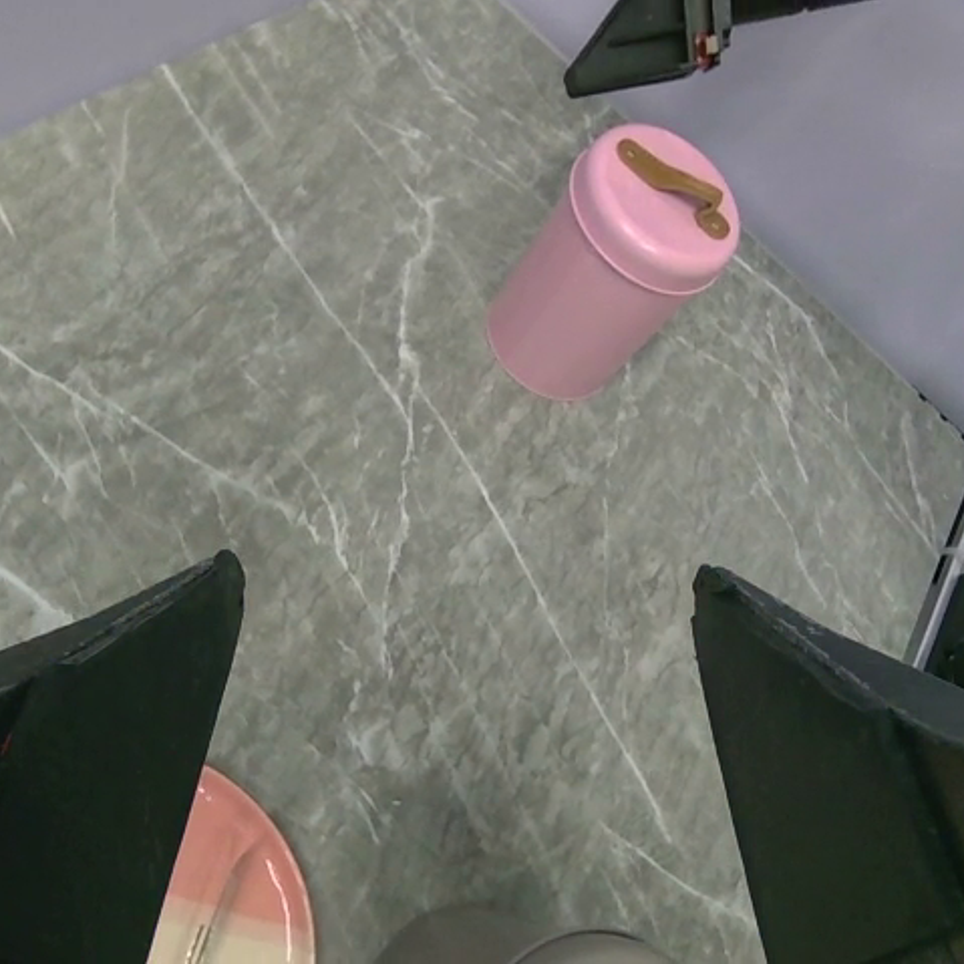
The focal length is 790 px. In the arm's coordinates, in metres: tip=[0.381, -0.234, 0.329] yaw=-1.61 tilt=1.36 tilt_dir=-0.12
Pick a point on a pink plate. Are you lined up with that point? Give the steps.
Pink plate: at (238, 908)
Where the gripper would land if it went straight down: (268, 767)
Gap right in the image ≈ -0.006 m
Gap up in the image ≈ -0.065 m
Image right, in the arm's axes = (cos(yaw), sin(yaw)) = (cos(-1.61), sin(-1.61)) = (-0.039, -0.999)
Image up, in the arm's axes = (-sin(yaw), cos(yaw)) = (0.999, -0.039)
Move = gap right × image right + gap up × image up = -0.006 × (-0.039, -0.999) + (-0.065) × (0.999, -0.039) = (-0.065, 0.009) m
New position = tip + move = (0.381, -0.234) + (-0.065, 0.009) = (0.316, -0.225) m
Length of the move = √((-0.065)² + 0.009²) = 0.066 m
Lined up (within 0.02 m)? 0.066 ≥ 0.02, so no
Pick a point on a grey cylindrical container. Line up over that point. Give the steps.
Grey cylindrical container: at (455, 934)
Where the gripper would land if it went straight down: (268, 767)
Gap right in the image ≈ 0.089 m
Gap up in the image ≈ -0.074 m
Image right, in the arm's axes = (cos(yaw), sin(yaw)) = (cos(-1.61), sin(-1.61)) = (-0.039, -0.999)
Image up, in the arm's axes = (-sin(yaw), cos(yaw)) = (0.999, -0.039)
Move = gap right × image right + gap up × image up = 0.089 × (-0.039, -0.999) + (-0.074) × (0.999, -0.039) = (-0.077, -0.086) m
New position = tip + move = (0.381, -0.234) + (-0.077, -0.086) = (0.304, -0.320) m
Length of the move = √((-0.077)² + (-0.086)²) = 0.115 m
Lined up before moving (within 0.02 m)? 0.115 ≥ 0.02, so no
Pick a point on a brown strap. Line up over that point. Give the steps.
Brown strap: at (649, 168)
Where the gripper would land if it went straight down: (268, 767)
Gap right in the image ≈ 0.147 m
Gap up in the image ≈ 0.317 m
Image right, in the arm's axes = (cos(yaw), sin(yaw)) = (cos(-1.61), sin(-1.61)) = (-0.039, -0.999)
Image up, in the arm's axes = (-sin(yaw), cos(yaw)) = (0.999, -0.039)
Move = gap right × image right + gap up × image up = 0.147 × (-0.039, -0.999) + 0.317 × (0.999, -0.039) = (0.311, -0.159) m
New position = tip + move = (0.381, -0.234) + (0.311, -0.159) = (0.692, -0.393) m
Length of the move = √(0.311² + (-0.159)²) = 0.349 m
Lined up before moving (within 0.02 m)? 0.349 ≥ 0.02, so no
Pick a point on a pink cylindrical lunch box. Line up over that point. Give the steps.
Pink cylindrical lunch box: at (640, 234)
Where the gripper would land if it went straight down: (268, 767)
Gap right in the image ≈ 0.141 m
Gap up in the image ≈ 0.271 m
Image right, in the arm's axes = (cos(yaw), sin(yaw)) = (cos(-1.61), sin(-1.61)) = (-0.039, -0.999)
Image up, in the arm's axes = (-sin(yaw), cos(yaw)) = (0.999, -0.039)
Move = gap right × image right + gap up × image up = 0.141 × (-0.039, -0.999) + 0.271 × (0.999, -0.039) = (0.265, -0.151) m
New position = tip + move = (0.381, -0.234) + (0.265, -0.151) = (0.646, -0.385) m
Length of the move = √(0.265² + (-0.151)²) = 0.305 m
Lined up before moving (within 0.02 m)? 0.305 ≥ 0.02, so no
